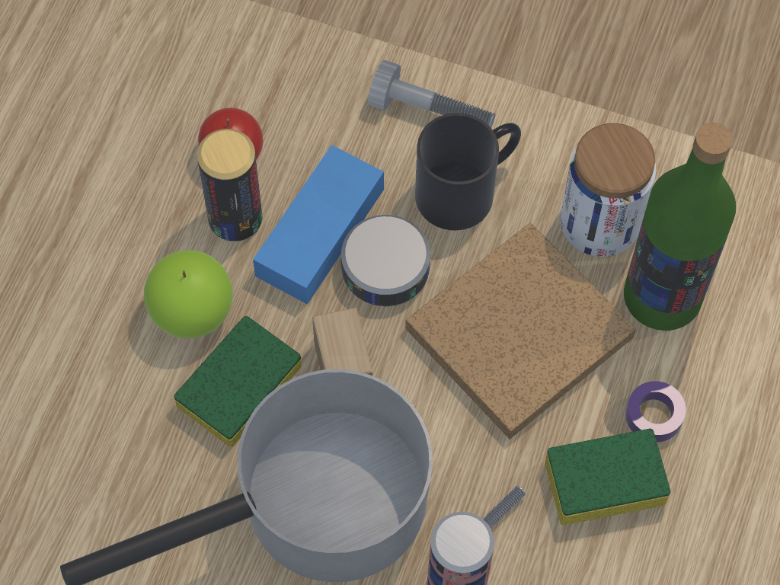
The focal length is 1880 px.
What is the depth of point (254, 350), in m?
1.755
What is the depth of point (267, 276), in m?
1.799
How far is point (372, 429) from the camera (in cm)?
174.7
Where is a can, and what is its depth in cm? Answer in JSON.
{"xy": [385, 260], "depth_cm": 178.6}
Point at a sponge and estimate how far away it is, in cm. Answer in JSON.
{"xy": [237, 379], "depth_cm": 174.3}
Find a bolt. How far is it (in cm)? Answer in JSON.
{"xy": [416, 95], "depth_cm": 186.7}
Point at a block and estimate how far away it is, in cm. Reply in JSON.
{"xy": [318, 224], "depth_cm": 180.0}
